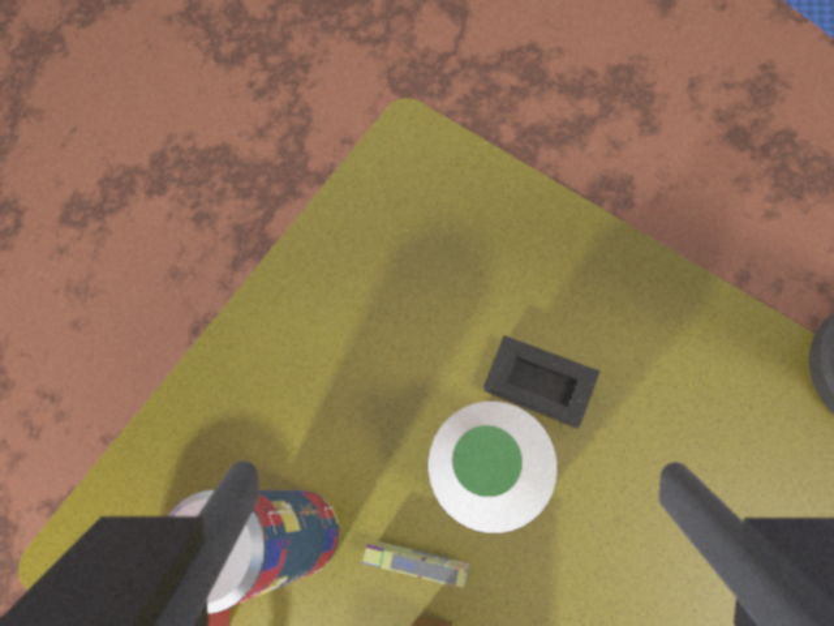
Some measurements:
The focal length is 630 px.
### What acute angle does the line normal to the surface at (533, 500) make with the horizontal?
roughly 32 degrees

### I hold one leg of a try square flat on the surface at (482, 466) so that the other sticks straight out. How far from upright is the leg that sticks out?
roughly 0 degrees

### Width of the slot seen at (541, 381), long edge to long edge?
roughly 1.8 centimetres

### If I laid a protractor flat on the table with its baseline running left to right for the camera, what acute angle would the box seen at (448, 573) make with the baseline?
roughly 12 degrees

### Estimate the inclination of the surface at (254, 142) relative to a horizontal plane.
roughly 0 degrees

